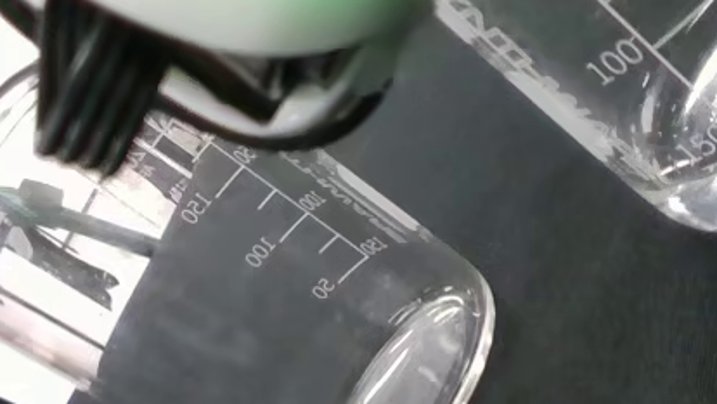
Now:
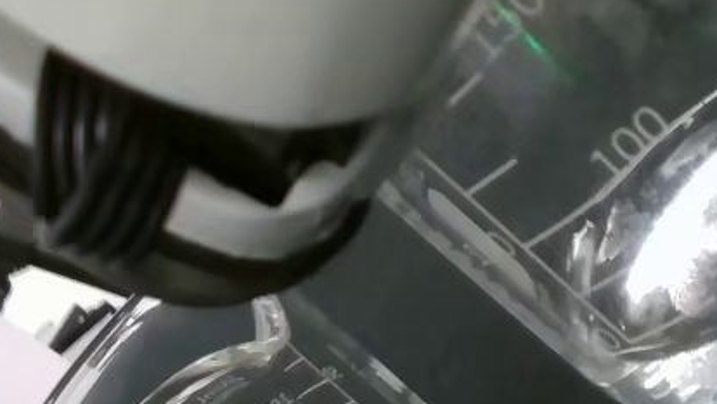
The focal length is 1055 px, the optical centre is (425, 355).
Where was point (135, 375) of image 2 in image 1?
hidden
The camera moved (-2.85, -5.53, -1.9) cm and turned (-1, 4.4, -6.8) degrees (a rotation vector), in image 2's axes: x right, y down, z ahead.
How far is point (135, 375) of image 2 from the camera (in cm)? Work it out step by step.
Match in image 1: hidden, so can't triangulate
Depth by eye ~ 23.8 cm
